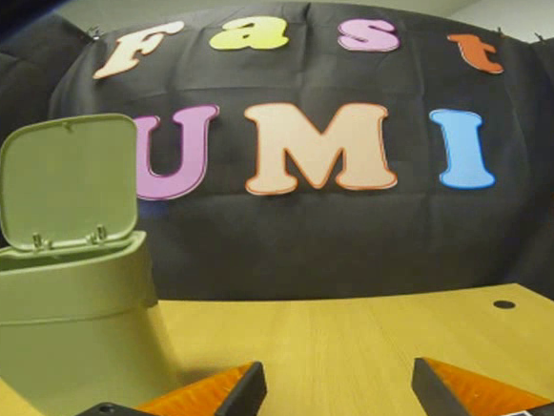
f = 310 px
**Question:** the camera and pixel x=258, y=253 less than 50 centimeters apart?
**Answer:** no

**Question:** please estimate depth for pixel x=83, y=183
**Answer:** about 30.7 centimeters

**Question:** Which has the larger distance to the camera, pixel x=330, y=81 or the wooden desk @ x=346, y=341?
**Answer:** pixel x=330, y=81

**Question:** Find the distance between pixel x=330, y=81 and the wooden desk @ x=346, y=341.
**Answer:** about 66.4 centimeters

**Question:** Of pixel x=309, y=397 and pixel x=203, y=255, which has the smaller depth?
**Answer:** pixel x=309, y=397

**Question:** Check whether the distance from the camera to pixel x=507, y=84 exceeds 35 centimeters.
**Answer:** yes

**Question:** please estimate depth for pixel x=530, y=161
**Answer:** about 54.5 centimeters

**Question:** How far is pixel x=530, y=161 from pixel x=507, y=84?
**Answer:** about 25.4 centimeters

